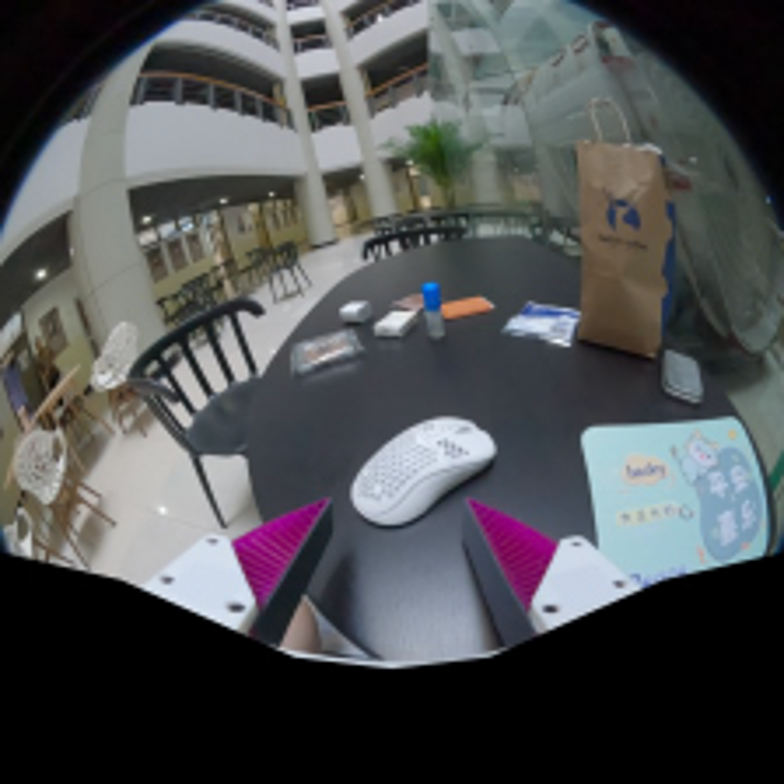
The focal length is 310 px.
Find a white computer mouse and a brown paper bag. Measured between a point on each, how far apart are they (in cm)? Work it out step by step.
White computer mouse: pixel (432, 460), depth ≈ 21.8 cm
Brown paper bag: pixel (628, 229), depth ≈ 23.3 cm
Gap in the image plane ≈ 34.2 cm
Depth gap = 23.3 − 21.8 = 1.5 cm
Straight-line distance = √(gap in the image plane² + depth gap²) = √(34.2² + 1.5²) = 34.2 cm
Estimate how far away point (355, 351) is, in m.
0.45
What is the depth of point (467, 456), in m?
0.22
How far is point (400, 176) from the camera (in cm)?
573.8
